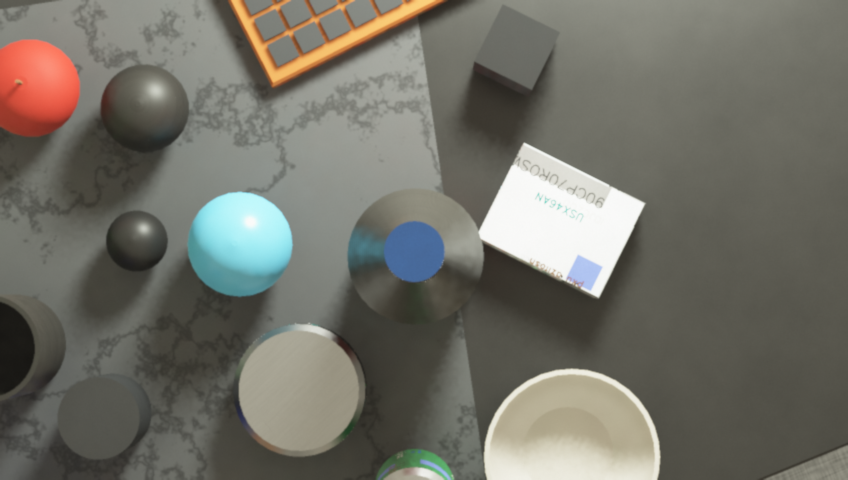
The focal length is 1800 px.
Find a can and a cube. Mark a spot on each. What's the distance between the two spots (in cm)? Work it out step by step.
Can: pixel (299, 389), depth ≈ 115.2 cm
Cube: pixel (515, 50), depth ≈ 115.4 cm
Difference across the image ≈ 25.7 cm
Depth difference = 115.4 - 115.2 = 0.2 cm
Total distance = √(difference across the image² + depth difference²) = √(25.7² + 0.2²) = 25.7 cm
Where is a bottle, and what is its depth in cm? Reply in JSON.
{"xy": [415, 256], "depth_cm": 88.8}
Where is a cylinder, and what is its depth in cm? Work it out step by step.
Pixel: (104, 416)
Edges: (62, 436), (146, 394)
Size in the image = √((146 - 62)² + (436 - 394)²) = 94 px
True size ≈ 6.3 cm
Distance = focal length · true size / size in the image = 1800 · 6.3 / 94 = 120.6 cm
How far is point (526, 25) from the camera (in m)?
1.155
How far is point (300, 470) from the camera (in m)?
1.185
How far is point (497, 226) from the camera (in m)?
1.163
